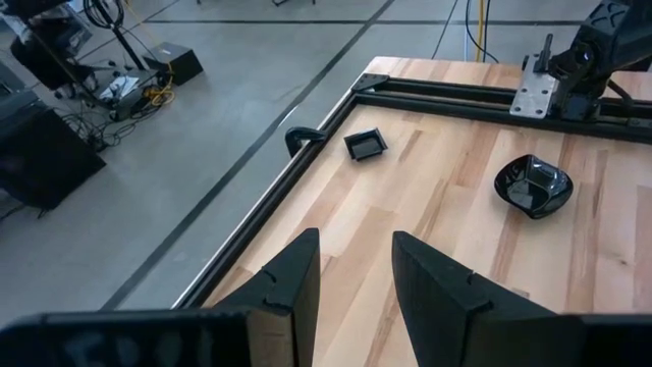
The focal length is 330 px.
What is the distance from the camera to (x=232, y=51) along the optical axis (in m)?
3.265

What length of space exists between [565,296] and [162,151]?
250.9 centimetres

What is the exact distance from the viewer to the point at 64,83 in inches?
116.34

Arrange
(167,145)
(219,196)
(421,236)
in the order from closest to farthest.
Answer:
(421,236)
(219,196)
(167,145)

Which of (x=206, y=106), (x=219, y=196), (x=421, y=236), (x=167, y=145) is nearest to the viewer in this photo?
(x=421, y=236)

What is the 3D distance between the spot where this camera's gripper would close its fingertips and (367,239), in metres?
0.352

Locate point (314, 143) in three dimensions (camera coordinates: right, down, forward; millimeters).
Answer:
(-26, -78, 599)

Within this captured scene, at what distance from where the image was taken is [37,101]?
2154mm

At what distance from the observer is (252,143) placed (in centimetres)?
217.7

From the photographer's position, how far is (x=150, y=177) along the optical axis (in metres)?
2.184

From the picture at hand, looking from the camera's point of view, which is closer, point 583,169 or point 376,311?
point 376,311

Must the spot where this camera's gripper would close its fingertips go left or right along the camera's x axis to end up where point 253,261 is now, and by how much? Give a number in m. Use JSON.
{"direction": "left", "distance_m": 0.119}

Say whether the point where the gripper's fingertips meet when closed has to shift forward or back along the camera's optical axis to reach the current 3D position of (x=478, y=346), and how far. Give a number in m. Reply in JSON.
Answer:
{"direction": "back", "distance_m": 0.053}

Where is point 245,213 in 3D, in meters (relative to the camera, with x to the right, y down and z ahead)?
(-0.445, 0.144, 1.757)

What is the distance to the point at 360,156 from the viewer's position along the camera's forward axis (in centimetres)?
55.4

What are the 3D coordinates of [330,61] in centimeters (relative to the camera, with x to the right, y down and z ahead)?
(1.5, -101.2, 267.3)

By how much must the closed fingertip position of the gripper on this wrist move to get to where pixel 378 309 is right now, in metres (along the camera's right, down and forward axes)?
(0.048, 0.126, 0.279)

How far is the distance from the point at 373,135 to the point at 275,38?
10.028 feet

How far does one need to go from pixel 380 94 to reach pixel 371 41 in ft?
7.672

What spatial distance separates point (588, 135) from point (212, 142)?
218.6 centimetres

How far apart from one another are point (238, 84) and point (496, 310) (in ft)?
9.755

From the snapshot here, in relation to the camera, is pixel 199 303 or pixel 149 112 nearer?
pixel 199 303

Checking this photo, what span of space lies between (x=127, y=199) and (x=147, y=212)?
250 mm

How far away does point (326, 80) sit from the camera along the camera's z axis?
2489 mm

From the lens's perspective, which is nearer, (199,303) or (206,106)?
(199,303)

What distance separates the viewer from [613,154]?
0.452 m

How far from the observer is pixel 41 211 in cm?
219.2
